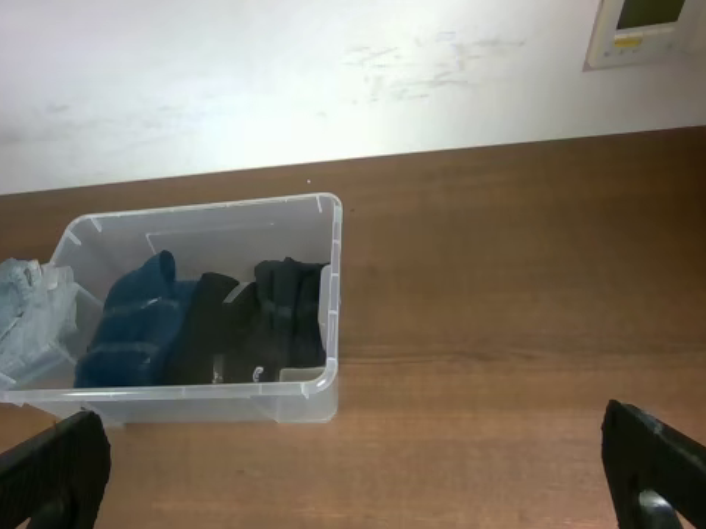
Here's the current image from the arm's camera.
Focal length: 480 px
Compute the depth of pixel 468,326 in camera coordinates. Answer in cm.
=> 63.7
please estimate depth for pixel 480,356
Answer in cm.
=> 61.0
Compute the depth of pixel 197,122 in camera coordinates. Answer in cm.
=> 82.4
